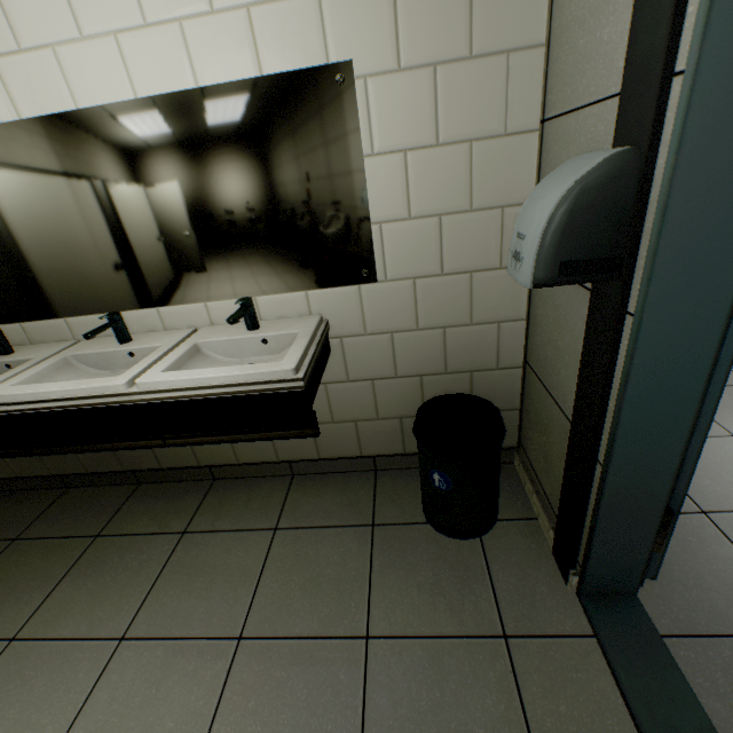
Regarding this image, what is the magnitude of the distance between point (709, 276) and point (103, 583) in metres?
2.52

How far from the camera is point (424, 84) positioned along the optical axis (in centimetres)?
133

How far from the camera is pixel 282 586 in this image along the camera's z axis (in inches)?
62.7

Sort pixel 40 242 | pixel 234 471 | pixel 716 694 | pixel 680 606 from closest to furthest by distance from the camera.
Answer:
pixel 716 694 → pixel 680 606 → pixel 40 242 → pixel 234 471

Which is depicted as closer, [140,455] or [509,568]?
[509,568]

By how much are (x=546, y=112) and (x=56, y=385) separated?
204 cm

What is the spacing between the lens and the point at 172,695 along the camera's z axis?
129cm

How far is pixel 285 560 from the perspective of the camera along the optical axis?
170 cm

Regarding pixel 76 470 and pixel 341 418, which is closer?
pixel 341 418

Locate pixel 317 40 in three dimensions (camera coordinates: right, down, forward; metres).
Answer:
(-0.17, -1.15, 1.29)

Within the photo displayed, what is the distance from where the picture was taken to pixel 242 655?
1.37 m

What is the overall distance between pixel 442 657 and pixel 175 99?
2.27 meters

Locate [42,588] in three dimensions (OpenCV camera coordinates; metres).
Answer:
(-1.53, 1.05, 1.74)

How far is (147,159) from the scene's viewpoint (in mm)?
1493

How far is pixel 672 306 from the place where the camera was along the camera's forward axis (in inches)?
34.3

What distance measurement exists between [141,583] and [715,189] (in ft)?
7.93

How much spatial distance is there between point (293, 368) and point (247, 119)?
0.99 m

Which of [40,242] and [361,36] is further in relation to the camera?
[40,242]

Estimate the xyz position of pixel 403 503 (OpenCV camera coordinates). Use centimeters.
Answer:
(19, 71, 191)

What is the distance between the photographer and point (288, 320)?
1717 mm

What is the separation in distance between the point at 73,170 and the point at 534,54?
1839 millimetres

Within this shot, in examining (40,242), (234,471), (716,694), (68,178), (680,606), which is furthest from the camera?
(234,471)

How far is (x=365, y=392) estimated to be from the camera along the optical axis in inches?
76.2
